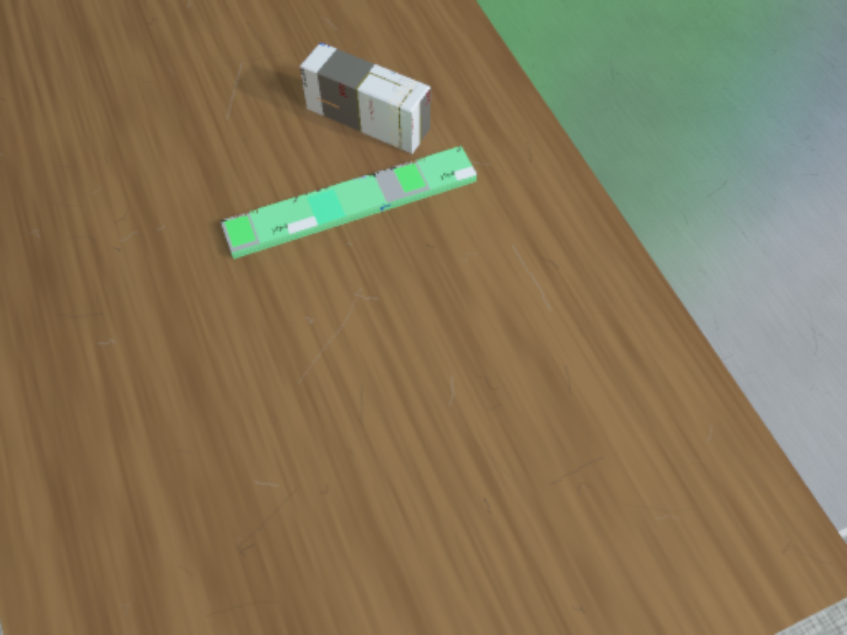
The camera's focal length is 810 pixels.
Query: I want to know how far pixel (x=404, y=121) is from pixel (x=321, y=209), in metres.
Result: Approx. 0.06 metres.
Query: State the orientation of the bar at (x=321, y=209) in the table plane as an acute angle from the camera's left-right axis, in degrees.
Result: Approx. 22°.
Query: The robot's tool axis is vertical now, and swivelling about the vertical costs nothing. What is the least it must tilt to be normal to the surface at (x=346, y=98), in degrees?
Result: Approx. 90°.
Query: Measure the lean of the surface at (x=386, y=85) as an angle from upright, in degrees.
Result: Approx. 90°.
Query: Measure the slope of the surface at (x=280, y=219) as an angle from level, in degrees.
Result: Approx. 0°.
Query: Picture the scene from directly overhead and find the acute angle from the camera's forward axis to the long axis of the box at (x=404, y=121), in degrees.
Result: Approx. 61°.
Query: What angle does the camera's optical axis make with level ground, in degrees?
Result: Approx. 61°.
